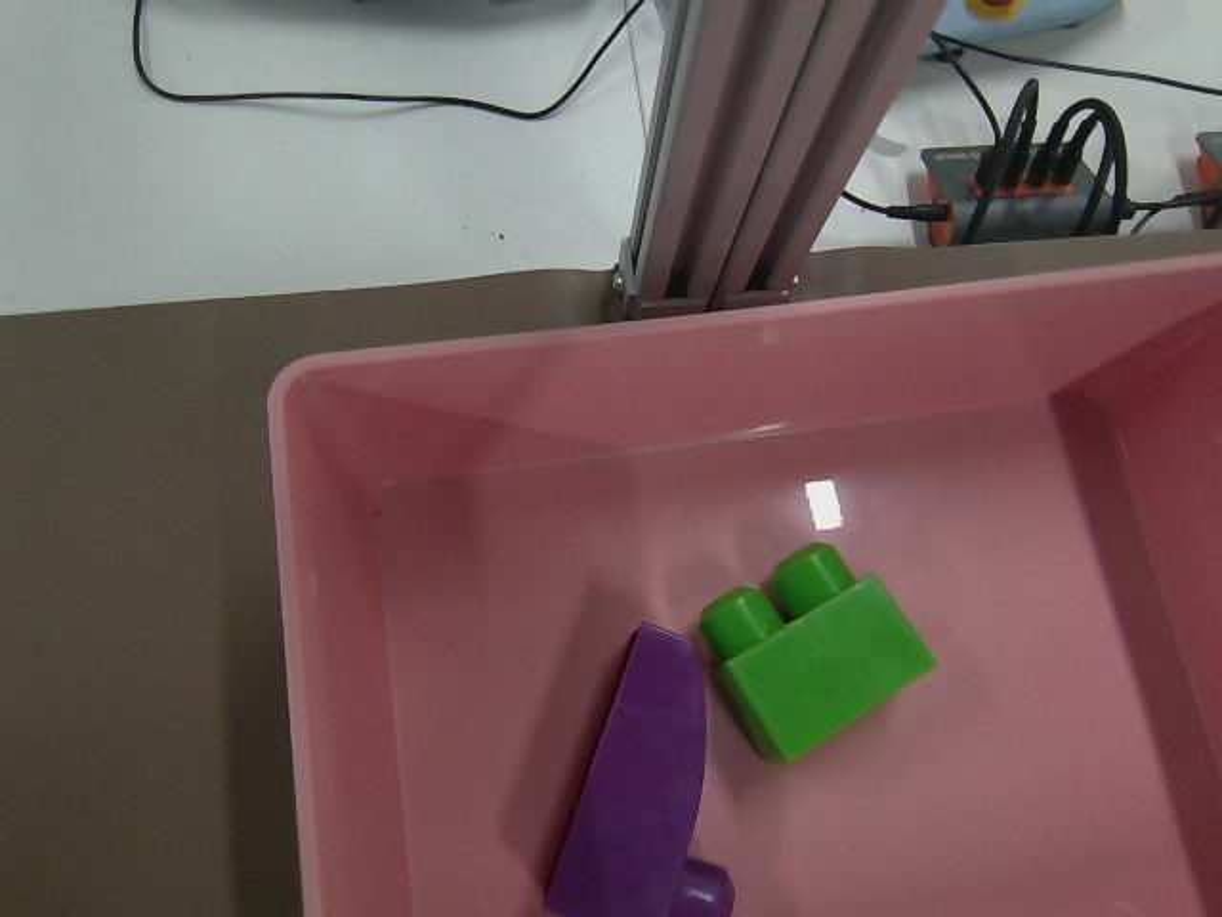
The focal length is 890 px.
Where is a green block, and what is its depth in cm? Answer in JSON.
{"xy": [799, 677], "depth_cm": 29.9}
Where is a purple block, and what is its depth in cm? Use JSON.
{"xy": [621, 868], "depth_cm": 27.8}
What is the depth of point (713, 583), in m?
0.340
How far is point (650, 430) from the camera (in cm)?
33.6
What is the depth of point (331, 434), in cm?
27.9
